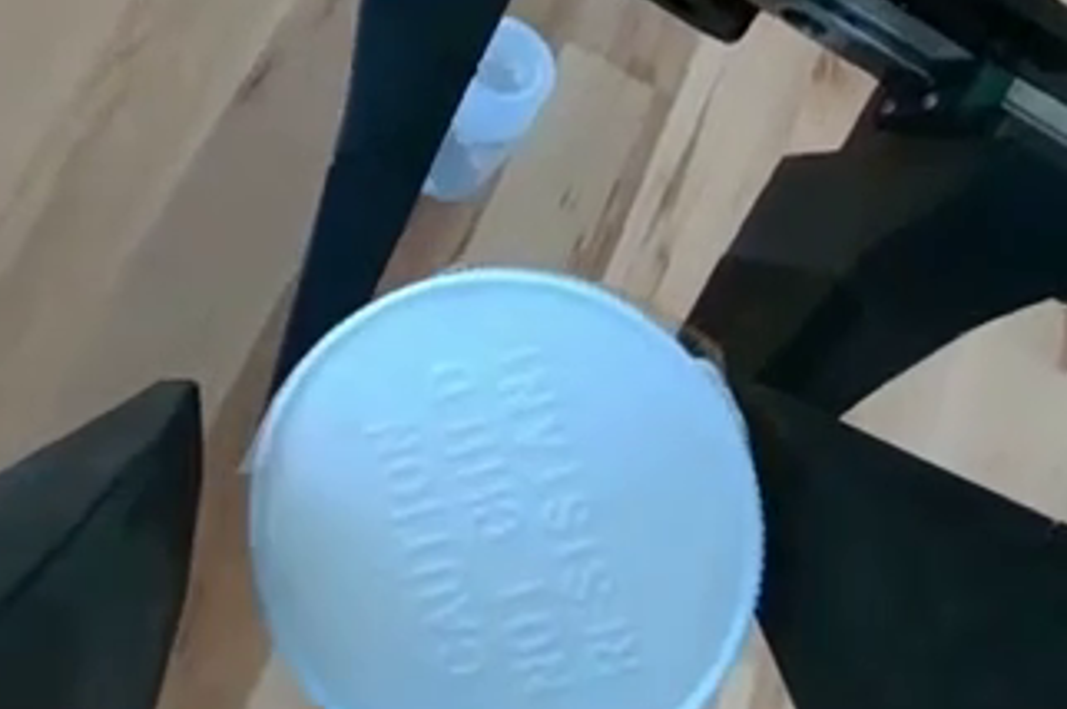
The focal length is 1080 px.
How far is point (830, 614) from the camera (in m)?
0.085
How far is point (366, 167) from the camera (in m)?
0.131
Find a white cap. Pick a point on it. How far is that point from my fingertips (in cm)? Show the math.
Where the fingertips would meet: pixel (484, 439), depth ≈ 11.0 cm
White cap: pixel (505, 491), depth ≈ 9.7 cm
Forward = object depth − fingertip depth = 9.7 − 11.0 = -1.3 cm
Right of the fingertips ≈ 0.1 cm
Down from the fingertips ≈ 0.3 cm
Straight-line distance = √(forward² + right² + down²) = √((-1.3)² + 0.1² + 0.3²) = 1.3 cm
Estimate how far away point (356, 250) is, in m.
0.135
